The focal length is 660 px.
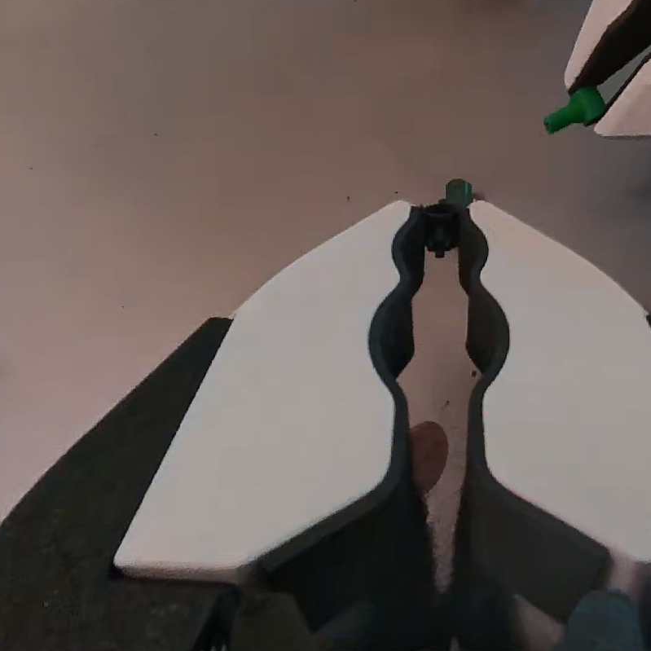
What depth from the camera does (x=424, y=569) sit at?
0.503ft

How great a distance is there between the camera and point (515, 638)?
0.142 metres

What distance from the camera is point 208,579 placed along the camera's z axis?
0.227ft

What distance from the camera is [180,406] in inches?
3.44

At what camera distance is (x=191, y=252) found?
21.0 centimetres

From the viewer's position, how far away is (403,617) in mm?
151

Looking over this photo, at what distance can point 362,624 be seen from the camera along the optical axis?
0.153 meters
